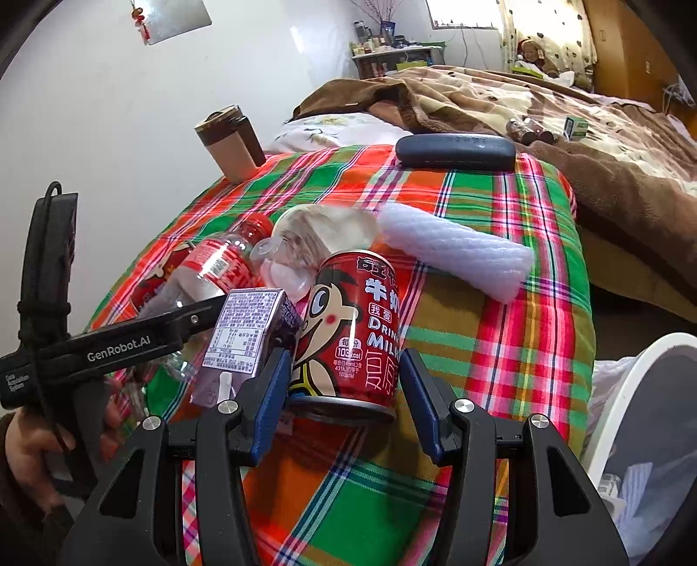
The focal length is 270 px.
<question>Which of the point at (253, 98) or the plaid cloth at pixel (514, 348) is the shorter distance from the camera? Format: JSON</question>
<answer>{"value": "plaid cloth at pixel (514, 348)"}</answer>
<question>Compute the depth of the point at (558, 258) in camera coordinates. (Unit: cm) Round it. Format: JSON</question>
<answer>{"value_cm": 15}</answer>
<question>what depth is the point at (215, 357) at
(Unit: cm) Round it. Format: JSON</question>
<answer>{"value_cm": 12}</answer>
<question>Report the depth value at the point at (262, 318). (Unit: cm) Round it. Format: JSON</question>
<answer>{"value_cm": 13}</answer>
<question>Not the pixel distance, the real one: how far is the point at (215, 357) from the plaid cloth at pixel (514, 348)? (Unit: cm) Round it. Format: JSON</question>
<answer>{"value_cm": 16}</answer>
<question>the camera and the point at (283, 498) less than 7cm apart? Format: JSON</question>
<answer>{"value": false}</answer>
